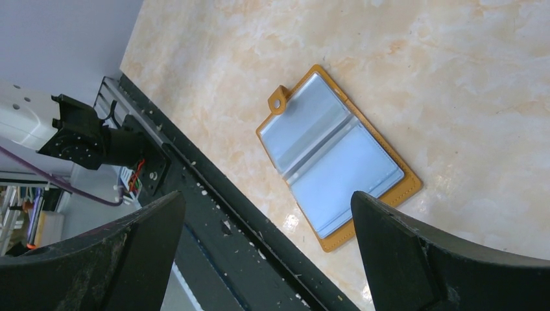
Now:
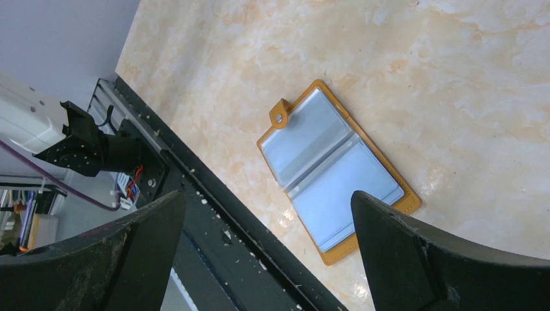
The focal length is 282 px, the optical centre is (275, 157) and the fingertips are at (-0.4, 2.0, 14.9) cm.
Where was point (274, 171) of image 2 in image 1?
[273, 159]
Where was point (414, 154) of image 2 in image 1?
[414, 135]
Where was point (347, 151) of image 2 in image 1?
[345, 134]
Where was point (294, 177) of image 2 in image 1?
[292, 163]
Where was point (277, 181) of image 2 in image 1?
[276, 168]
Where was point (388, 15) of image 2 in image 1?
out of view
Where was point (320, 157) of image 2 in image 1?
[319, 142]
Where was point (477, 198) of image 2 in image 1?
[480, 177]
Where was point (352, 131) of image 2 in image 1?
[351, 114]
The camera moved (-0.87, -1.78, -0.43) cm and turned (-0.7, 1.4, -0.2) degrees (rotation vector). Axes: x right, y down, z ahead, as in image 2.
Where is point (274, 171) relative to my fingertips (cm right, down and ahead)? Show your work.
In image 1: (273, 159)
Lens distortion: small, but there's too little parallax to triangulate reliably
Estimated depth ≈ 30.5 cm
Right of the camera = (x − centre x) × depth / focal length = (274 − 275) × 30.5 / 282 = -0.1 cm
Down from the camera = (y − centre y) × depth / focal length = (171 − 157) × 30.5 / 282 = 1.5 cm
Offset = (right, down, depth) − fingertips = (-0.1, 1.5, 30.5) − (-0.4, 2.0, 14.9) = (0.3, -0.5, 15.6) cm
If I closed now, would that point be between the fingertips? no
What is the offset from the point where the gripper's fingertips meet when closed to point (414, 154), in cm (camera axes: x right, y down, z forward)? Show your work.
In image 1: (414, 135)
Lens distortion: small
Without the rotation = (414, 135) rotated by (0.7, -1.4, 0.2) degrees = (406, 132)
Shift in y = 132 − 154 = -22 px
Pixels from centre = 132 − 157 = -25 px
Depth = (focal length × move down − pixels from centre × move ahead) / shift = (282 × (-1.78) − (-25) × (-0.43)) / (-22) = (-501.96 − 10.75) / (-22) = -512.71 / (-22) = 23.3 cm
Right of the camera = (x − centre x) × depth / focal length = (414 − 275) × 23.3 / 282 = 11.5 cm
Down from the camera = (y − centre y) × depth / focal length = (154 − 157) × 23.3 / 282 = -0.2 cm
Offset = (right, down, depth) − fingertips = (11.5, -0.2, 23.3) − (-0.4, 2.0, 14.9) = (11.9, -2.2, 8.4) cm
If I closed now, would that point be between the fingertips? no
